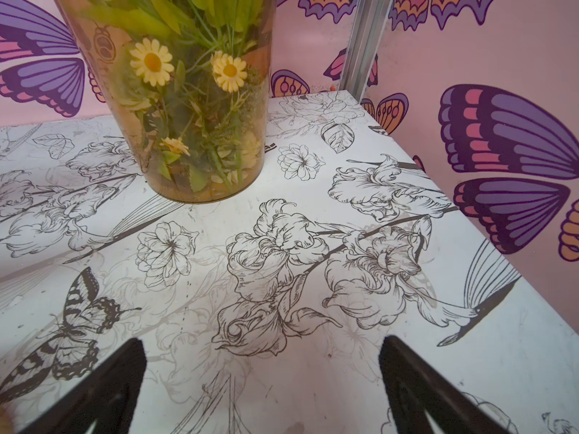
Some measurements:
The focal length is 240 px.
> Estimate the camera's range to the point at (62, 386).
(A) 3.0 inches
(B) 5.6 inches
B
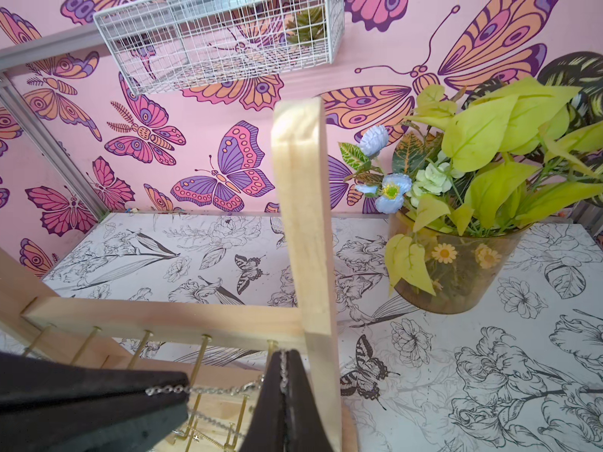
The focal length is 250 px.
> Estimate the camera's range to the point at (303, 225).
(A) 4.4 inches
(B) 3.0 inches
B
